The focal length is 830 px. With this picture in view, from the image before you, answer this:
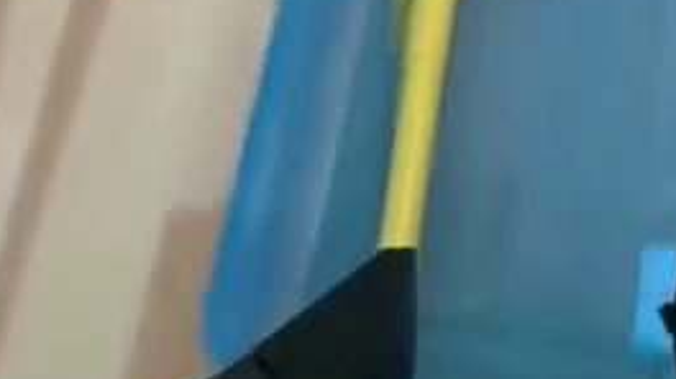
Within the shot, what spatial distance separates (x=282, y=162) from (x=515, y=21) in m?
0.073

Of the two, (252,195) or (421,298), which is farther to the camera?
(421,298)

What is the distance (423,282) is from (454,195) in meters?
0.023

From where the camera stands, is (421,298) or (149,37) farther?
(149,37)

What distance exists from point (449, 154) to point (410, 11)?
39 millimetres

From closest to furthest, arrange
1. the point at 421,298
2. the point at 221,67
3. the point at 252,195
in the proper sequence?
the point at 252,195 → the point at 421,298 → the point at 221,67

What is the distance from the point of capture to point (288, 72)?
191mm

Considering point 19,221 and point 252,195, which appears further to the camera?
point 19,221

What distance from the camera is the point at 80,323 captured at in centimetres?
22.6

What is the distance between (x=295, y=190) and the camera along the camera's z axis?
20.5cm

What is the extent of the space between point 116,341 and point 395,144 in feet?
0.284

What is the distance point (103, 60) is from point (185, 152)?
0.037 meters

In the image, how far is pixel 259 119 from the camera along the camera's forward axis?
18.3 centimetres

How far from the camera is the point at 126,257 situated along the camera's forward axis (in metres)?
0.226

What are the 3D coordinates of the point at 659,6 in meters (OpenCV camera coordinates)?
(0.084, -0.048, 0.207)

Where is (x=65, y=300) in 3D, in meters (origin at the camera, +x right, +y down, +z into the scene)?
(-0.069, 0.028, 0.228)

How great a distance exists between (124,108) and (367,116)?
68 mm

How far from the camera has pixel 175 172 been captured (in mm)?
228

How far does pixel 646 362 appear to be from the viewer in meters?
0.190

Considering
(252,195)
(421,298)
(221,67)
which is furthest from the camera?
(221,67)

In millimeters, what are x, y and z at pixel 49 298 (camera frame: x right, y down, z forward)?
(-73, 28, 229)

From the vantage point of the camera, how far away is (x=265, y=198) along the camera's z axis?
190 mm

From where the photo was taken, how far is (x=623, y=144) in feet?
0.665
